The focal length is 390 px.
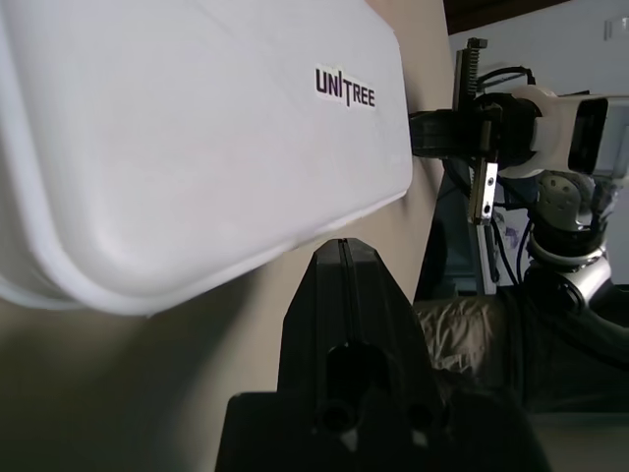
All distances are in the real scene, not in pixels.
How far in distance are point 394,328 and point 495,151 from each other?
24.2cm

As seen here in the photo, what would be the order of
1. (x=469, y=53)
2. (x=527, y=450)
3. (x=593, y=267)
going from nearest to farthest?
1. (x=527, y=450)
2. (x=469, y=53)
3. (x=593, y=267)

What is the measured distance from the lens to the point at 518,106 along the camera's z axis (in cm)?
27.0

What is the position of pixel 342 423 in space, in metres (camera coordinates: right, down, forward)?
(0.005, 0.031, 0.066)

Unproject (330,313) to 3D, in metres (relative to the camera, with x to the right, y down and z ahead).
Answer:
(0.003, 0.016, 0.084)

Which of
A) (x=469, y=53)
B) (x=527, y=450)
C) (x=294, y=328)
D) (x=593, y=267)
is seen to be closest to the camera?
(x=527, y=450)

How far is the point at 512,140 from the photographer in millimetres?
273

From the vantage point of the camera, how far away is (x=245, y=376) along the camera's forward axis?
0.14m

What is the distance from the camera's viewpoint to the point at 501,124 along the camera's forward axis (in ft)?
0.89

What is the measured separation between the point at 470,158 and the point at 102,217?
11.07 inches

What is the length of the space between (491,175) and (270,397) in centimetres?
27.0

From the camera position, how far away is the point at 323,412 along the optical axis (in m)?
0.07

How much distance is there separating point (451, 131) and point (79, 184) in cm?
27.2

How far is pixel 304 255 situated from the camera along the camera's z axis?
0.17 meters

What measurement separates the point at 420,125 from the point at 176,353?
236 mm

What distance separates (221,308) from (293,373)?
0.06 m

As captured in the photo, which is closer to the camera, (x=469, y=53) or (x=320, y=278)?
(x=320, y=278)

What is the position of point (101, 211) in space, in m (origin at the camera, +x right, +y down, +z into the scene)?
(-0.035, -0.004, 0.062)

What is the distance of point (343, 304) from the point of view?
0.09m

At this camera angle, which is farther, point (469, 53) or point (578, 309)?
point (578, 309)

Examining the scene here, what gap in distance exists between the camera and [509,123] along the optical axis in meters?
0.27

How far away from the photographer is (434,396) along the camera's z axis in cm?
6.6

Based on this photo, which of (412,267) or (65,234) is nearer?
(65,234)
